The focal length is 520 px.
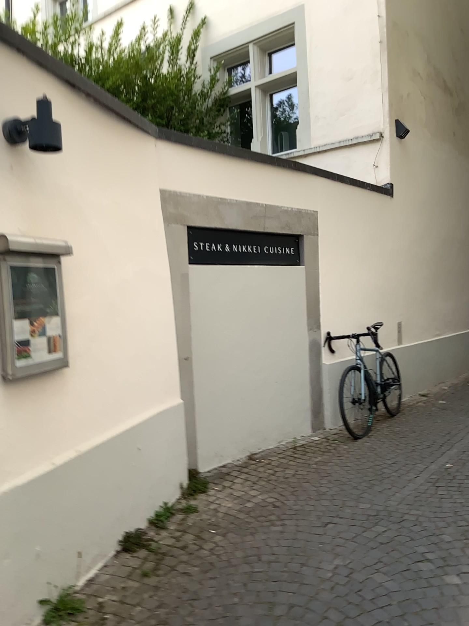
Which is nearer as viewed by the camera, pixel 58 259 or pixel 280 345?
pixel 58 259

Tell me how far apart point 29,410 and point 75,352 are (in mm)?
410

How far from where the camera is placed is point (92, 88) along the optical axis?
2.93 meters

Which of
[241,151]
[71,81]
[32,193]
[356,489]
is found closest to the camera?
[32,193]

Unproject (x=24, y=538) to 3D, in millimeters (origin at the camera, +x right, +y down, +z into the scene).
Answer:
(-879, 944, 2176)

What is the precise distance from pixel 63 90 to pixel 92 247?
0.79m

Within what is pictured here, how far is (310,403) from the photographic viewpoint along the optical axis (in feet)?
16.3

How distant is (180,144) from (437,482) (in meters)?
3.05

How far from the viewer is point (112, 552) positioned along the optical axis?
8.99 feet

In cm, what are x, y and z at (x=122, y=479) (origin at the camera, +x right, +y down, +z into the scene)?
(-63, 94, 291)

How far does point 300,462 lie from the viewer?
4.16m

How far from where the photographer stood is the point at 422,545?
2.81m

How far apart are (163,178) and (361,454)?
8.91 feet

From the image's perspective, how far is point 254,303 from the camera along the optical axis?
14.6 feet

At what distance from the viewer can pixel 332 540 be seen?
2891mm

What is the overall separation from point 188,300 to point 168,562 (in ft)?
5.99

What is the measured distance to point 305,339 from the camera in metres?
4.91

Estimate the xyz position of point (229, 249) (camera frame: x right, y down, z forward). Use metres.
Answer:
(-0.05, -0.52, 4.37)

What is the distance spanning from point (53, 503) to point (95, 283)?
3.65 ft

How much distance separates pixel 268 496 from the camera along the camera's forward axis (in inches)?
138

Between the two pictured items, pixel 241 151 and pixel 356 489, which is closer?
pixel 356 489

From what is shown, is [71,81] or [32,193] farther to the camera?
[71,81]

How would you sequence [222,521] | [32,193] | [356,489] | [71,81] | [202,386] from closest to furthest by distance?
1. [32,193]
2. [71,81]
3. [222,521]
4. [356,489]
5. [202,386]
